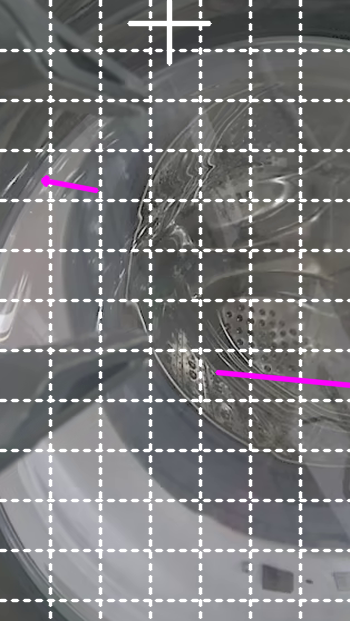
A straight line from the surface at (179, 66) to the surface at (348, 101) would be 11.2 centimetres long.
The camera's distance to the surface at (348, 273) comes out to 35.7 centimetres.
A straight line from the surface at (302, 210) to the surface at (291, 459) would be 17.2 centimetres long.
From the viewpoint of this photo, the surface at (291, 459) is 39.5 centimetres away.
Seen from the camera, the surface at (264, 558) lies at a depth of 39.3 centimetres.
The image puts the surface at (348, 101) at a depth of 32.0 centimetres.
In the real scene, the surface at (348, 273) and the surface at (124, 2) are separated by 22.3 centimetres, point to point.
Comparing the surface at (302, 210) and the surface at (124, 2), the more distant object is the surface at (302, 210).
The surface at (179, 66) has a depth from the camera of 34.7 centimetres.
